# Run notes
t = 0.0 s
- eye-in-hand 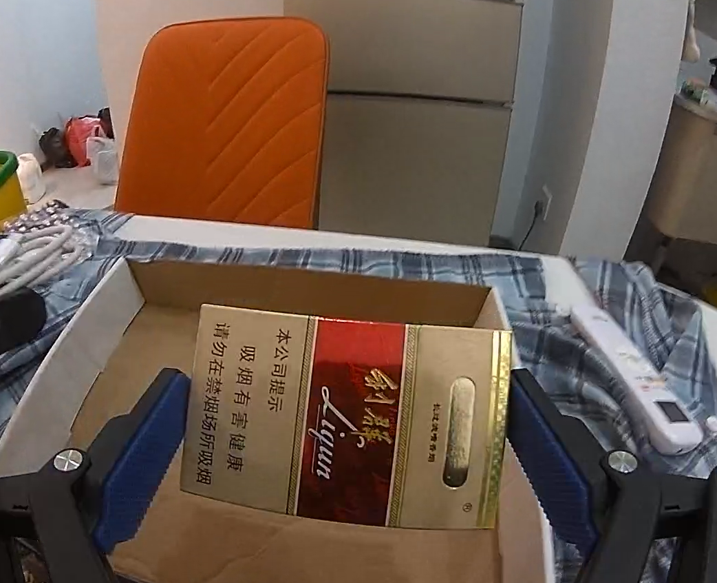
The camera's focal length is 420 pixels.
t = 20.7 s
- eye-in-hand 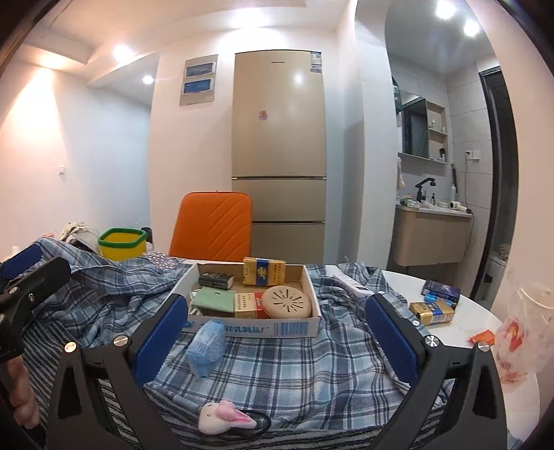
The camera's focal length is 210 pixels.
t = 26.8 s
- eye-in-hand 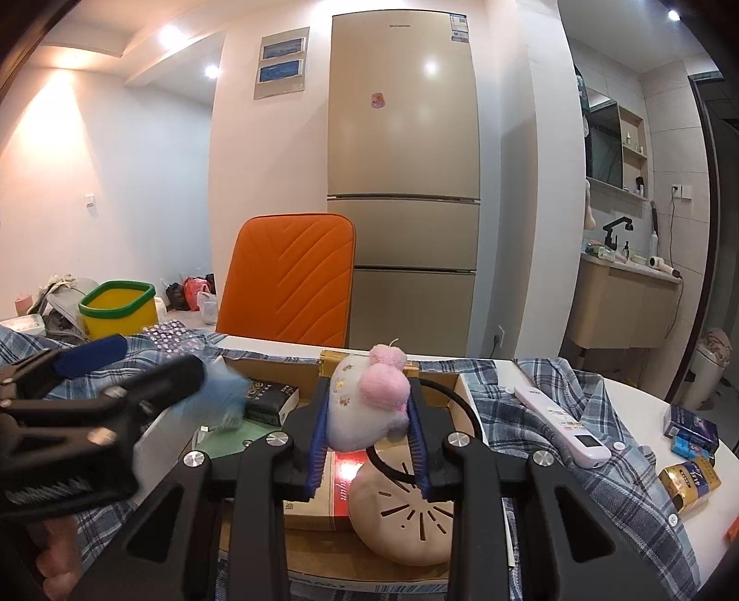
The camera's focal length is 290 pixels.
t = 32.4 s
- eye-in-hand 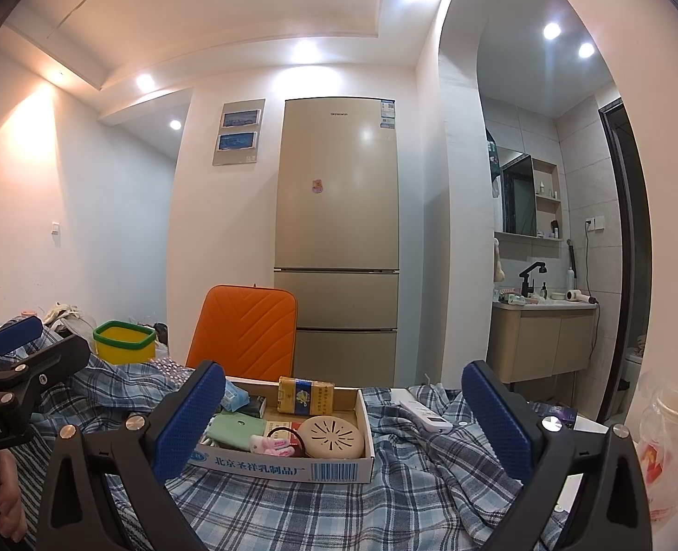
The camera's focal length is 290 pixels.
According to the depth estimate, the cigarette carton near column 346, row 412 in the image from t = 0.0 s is 10 cm from the camera.
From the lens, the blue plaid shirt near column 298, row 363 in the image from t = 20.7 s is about 24 cm away.
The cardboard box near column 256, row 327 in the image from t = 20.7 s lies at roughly 27 cm from the camera.
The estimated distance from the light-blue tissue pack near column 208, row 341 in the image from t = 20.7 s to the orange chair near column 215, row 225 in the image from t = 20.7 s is 57 cm.
